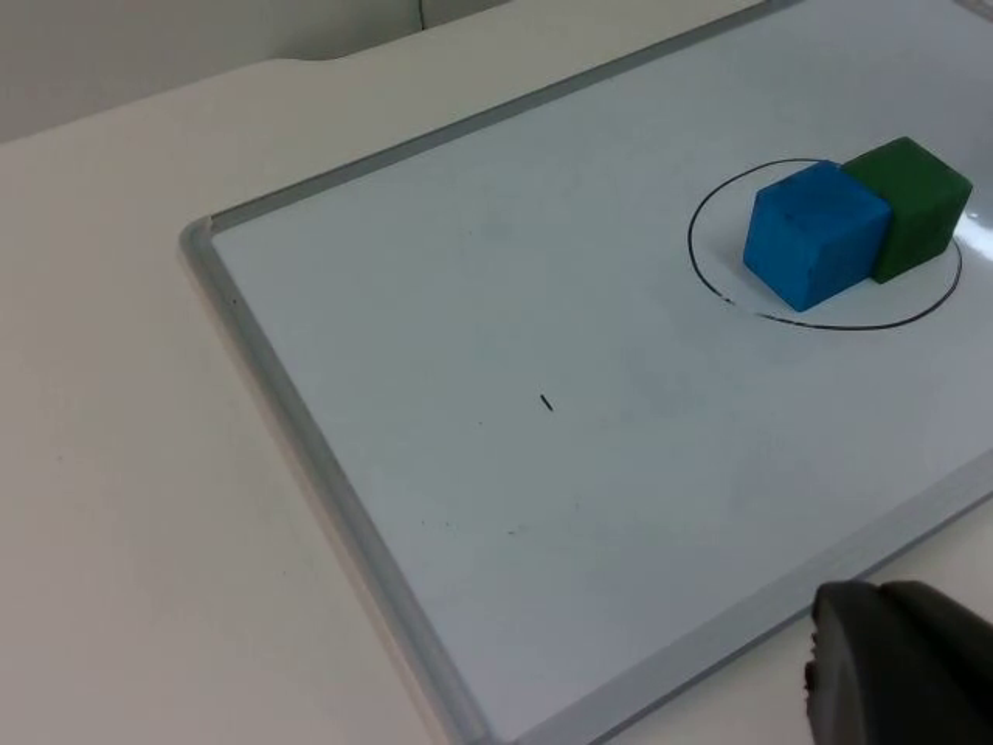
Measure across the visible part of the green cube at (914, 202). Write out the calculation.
Real size ~ 6.7 cm
Edge pixels: (897, 140), (930, 260)
Size in the image = sqrt((930 - 897)**2 + (260 - 140)**2) = 124 px
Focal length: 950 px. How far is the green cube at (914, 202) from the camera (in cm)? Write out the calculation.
Distance = focal length * real size / size in the image = 950 * 6.7 / 124 = 51.3 cm
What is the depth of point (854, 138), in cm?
61.0
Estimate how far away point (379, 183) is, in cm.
61.0
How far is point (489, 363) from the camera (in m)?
0.50
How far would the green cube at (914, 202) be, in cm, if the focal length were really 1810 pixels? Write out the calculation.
Distance = focal length * real size / size in the image = 1810 * 6.7 / 124 = 97.8 cm
